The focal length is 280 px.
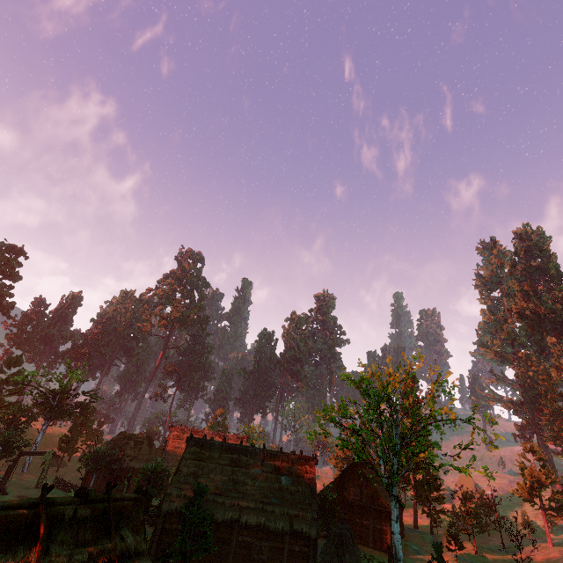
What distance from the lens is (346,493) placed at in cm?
3384

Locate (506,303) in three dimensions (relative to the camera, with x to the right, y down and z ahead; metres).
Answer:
(61.48, 6.14, 77.00)

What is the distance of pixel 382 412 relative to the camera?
22797 mm

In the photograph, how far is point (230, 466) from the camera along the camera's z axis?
2553 cm

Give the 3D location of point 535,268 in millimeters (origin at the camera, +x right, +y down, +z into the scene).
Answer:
(62771, -3155, 69625)

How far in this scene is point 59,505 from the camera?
865cm

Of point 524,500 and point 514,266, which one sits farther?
point 514,266

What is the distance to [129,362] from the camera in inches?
3014

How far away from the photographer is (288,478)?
81.7 feet

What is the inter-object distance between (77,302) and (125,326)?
14061 mm

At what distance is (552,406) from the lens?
183 feet

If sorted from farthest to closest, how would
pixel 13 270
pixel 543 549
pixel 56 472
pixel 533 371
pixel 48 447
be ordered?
pixel 533 371
pixel 13 270
pixel 48 447
pixel 56 472
pixel 543 549

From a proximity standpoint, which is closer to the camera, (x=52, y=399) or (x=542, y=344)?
(x=52, y=399)

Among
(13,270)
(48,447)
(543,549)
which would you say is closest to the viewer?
(543,549)

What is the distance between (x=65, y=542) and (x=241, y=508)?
58.3 ft

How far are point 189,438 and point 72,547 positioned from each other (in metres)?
21.0

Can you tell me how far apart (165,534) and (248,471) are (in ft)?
24.0

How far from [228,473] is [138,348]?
64.2 metres

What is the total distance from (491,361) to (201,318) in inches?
3128

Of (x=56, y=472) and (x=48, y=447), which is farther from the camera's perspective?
(x=48, y=447)

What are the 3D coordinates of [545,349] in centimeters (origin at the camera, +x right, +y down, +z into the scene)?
(6339, 1635, 6750)

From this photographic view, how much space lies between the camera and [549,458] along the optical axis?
63.0 metres

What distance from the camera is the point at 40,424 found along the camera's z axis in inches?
2243
